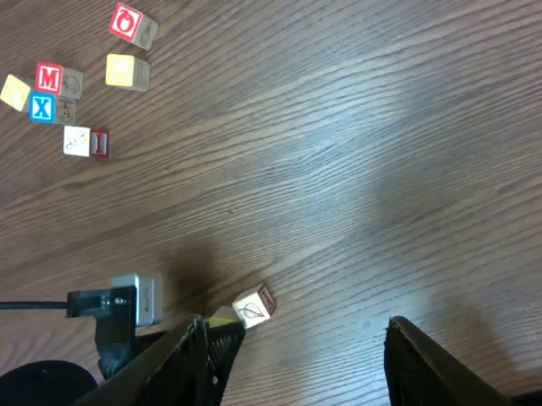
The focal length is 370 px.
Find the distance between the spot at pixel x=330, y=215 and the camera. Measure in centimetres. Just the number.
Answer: 37.0
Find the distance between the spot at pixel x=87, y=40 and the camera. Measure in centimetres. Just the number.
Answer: 41.3
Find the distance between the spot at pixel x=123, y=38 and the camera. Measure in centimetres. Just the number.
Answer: 37.0
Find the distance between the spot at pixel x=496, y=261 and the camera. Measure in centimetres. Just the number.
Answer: 33.6
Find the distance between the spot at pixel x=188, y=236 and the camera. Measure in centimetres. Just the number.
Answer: 41.2
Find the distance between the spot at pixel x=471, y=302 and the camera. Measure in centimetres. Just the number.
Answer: 34.6
